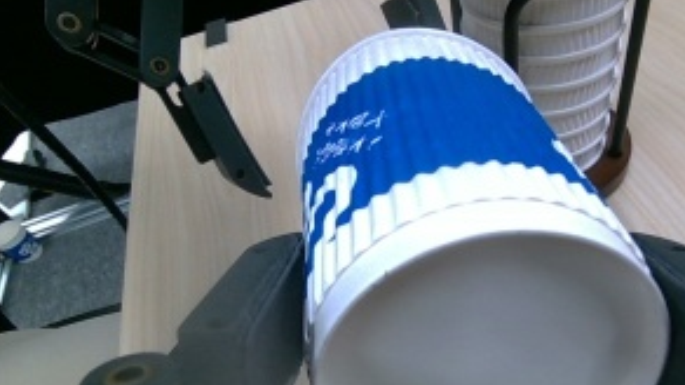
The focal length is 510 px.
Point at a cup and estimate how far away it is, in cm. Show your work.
Position in the image: (484, 308)
Edges: (305, 268), (640, 254)
Apparent size = sqrt((640 - 305)^2 + (268 - 254)^2) = 335 px
True size: about 4.9 cm
Distance = focal length * true size / apparent size = 510 * 4.9 / 335 = 7.5 cm
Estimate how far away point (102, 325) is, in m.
0.393
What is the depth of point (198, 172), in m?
0.356
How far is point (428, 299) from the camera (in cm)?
7.0
